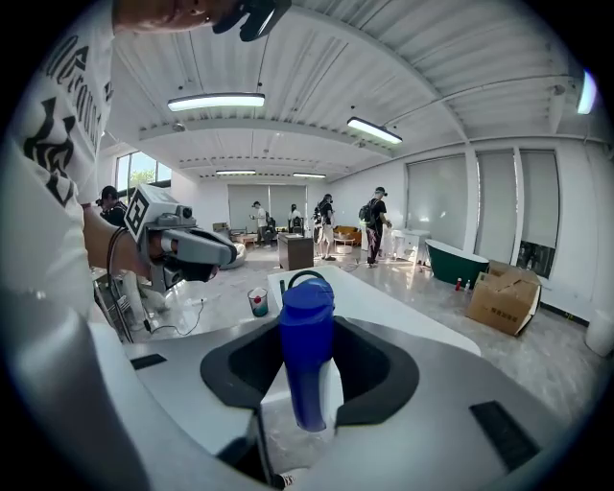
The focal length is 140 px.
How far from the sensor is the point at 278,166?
410.1cm

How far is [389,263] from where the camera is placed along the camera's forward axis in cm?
336.6

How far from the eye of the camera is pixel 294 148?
3292 millimetres

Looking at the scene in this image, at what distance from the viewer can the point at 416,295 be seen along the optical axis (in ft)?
6.139

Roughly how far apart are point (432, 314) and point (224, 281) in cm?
330.0

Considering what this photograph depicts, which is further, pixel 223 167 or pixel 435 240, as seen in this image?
pixel 223 167

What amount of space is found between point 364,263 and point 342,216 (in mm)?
2860

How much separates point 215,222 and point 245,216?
1.225m

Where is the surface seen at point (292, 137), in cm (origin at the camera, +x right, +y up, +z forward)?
(-41.0, 239.1, 274.9)

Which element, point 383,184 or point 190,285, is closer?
point 190,285

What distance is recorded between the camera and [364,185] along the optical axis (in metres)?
4.565

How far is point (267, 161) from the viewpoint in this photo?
3950 millimetres

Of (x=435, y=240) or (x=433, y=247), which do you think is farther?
(x=435, y=240)

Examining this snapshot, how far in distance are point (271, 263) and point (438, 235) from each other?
4084mm

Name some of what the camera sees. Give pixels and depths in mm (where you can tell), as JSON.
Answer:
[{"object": "small cup", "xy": [256, 301], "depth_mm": 1584}, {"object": "blue bottle", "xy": [308, 374]}]

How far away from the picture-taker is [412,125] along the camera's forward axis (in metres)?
1.921

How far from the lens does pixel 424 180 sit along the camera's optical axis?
9.414 feet

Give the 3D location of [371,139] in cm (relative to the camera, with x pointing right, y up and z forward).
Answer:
(139.4, 243.0, 272.7)
